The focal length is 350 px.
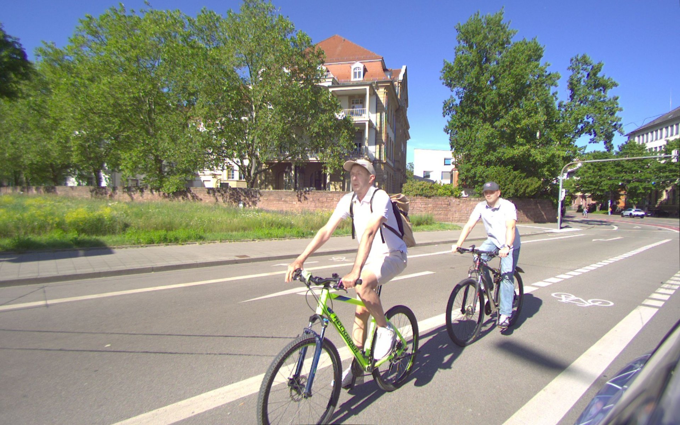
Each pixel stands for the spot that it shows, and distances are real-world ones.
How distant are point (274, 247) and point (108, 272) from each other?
482cm

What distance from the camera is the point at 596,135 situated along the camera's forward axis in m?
31.5

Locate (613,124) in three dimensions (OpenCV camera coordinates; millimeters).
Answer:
(23259, -6791, 29381)

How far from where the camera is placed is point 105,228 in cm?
1144

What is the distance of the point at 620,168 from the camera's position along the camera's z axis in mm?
74332

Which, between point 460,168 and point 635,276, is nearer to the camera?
point 635,276

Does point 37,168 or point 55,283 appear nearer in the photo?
point 55,283

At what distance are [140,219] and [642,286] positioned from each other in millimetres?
13917

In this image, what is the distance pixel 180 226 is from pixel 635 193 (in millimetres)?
91793

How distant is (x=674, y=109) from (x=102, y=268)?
358 ft

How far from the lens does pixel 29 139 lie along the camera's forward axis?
115 ft

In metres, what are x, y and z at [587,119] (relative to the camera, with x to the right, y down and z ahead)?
(22.01, -7.47, 30.71)

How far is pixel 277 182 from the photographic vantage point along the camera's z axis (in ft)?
151

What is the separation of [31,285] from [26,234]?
4.83 meters

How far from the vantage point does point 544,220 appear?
3510cm

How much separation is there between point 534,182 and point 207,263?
30.7 meters

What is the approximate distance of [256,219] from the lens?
49.3ft

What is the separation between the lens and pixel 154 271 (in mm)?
8014

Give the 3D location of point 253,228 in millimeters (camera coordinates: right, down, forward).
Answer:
(-3435, 807, 14630)

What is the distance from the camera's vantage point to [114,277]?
7225mm

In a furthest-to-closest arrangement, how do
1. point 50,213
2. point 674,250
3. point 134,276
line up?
1. point 674,250
2. point 50,213
3. point 134,276

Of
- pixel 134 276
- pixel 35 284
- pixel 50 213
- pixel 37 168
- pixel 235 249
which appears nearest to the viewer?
pixel 35 284
